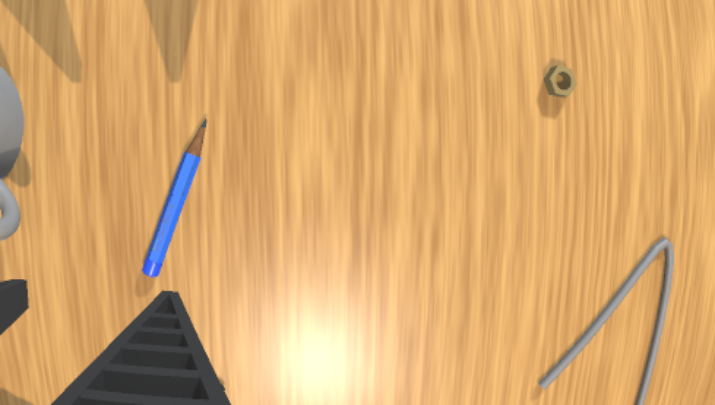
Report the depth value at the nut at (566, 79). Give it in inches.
About 11.2 inches.
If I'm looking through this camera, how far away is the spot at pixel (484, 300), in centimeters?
About 29.6 centimeters.
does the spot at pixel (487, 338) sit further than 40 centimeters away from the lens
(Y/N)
N.
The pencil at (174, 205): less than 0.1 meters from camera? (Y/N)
N.
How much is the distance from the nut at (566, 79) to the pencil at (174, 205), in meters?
About 0.228 meters.
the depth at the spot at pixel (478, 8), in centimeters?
About 27.5 centimeters.
